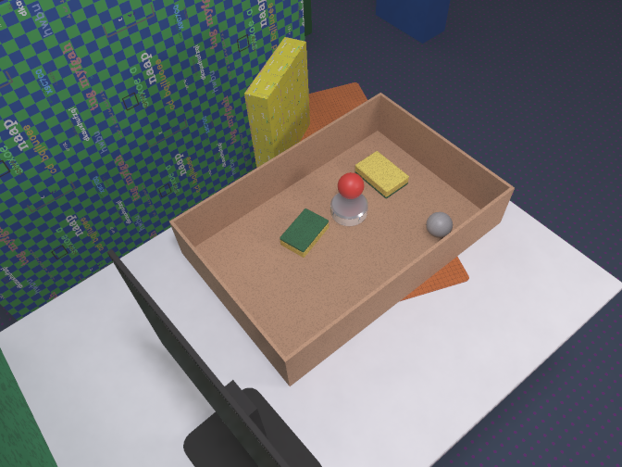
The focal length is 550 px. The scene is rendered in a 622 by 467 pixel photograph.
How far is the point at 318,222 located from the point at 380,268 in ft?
0.560

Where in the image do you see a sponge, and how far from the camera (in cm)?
(304, 233), 122.4 cm

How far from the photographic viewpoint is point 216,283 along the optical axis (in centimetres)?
108.7

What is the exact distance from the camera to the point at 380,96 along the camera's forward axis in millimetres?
1347

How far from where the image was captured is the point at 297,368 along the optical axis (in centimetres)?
101.5

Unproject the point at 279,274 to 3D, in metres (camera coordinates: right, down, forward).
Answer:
(-0.067, 0.089, 1.195)

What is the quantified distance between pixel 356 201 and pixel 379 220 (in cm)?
7.0

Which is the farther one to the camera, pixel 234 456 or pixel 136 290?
pixel 234 456

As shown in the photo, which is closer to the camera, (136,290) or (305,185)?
(136,290)

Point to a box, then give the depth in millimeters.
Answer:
[279, 101], 1221 millimeters

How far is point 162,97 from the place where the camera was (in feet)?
4.703

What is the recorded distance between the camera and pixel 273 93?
3.847 feet

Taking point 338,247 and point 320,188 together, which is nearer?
point 338,247

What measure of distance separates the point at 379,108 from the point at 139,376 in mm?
836

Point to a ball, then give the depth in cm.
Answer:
[439, 224], 119.6 cm

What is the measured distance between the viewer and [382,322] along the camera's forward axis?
44.38 inches

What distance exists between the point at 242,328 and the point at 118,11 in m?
0.747

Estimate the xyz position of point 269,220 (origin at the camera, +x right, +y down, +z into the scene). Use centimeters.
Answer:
(-9.6, -3.1, 128.3)

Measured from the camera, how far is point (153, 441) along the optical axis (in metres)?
1.003

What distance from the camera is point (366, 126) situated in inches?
54.87
